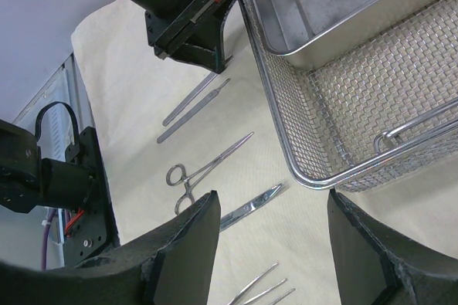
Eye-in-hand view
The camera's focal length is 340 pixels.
1. Moving forward 0.1 meters along where it's aimed, does the hand stay short of the scissors at (208, 167)? Yes or no?
yes
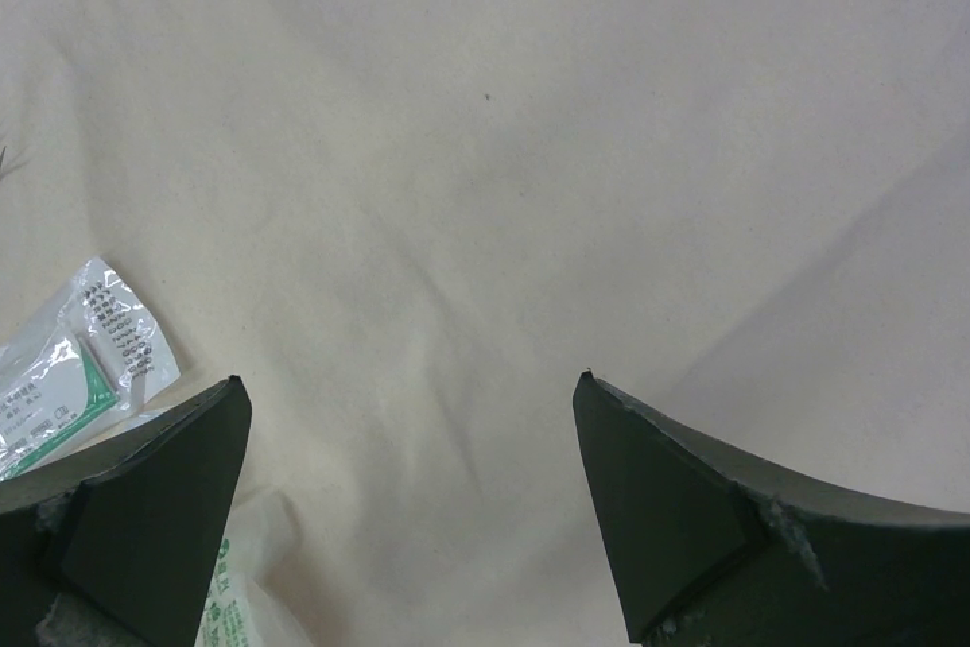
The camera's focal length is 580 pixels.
2. Moving forward 0.03 meters along where it's aimed, does the hand stay short of the packet at (88, 363)? Yes or no?
yes
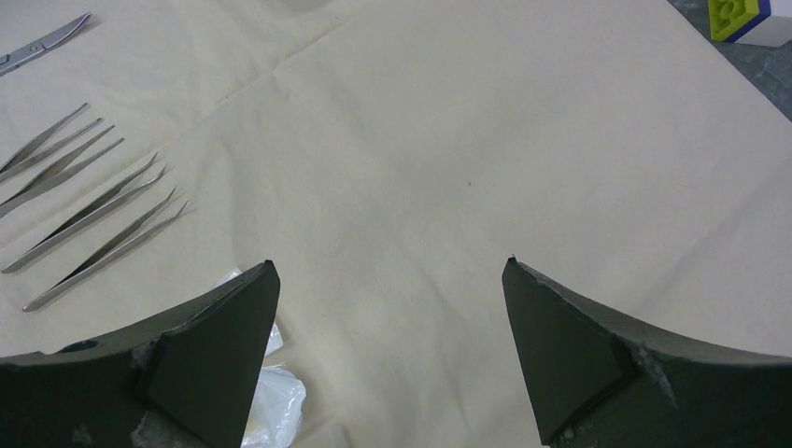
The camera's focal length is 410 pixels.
3. Moving forward 0.3 meters along where it's aimed, does the hand stay short of the scissors at (28, 53)? Yes or no?
no
